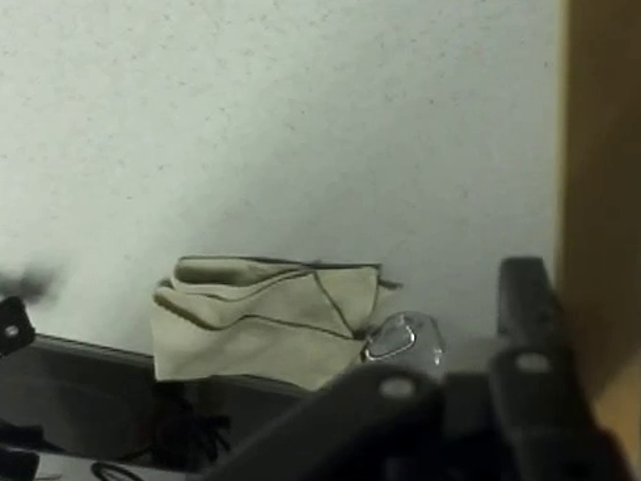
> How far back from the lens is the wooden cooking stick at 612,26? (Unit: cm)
The wooden cooking stick at 612,26 sits about 12.7 centimeters away.
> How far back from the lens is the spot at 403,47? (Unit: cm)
The spot at 403,47 sits about 42.7 centimeters away.
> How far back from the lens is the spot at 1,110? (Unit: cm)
The spot at 1,110 sits about 48.8 centimeters away.
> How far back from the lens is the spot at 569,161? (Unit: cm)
The spot at 569,161 sits about 13.5 centimeters away.
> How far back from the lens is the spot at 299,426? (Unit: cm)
The spot at 299,426 sits about 11.5 centimeters away.
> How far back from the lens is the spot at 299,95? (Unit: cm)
The spot at 299,95 sits about 46.1 centimeters away.
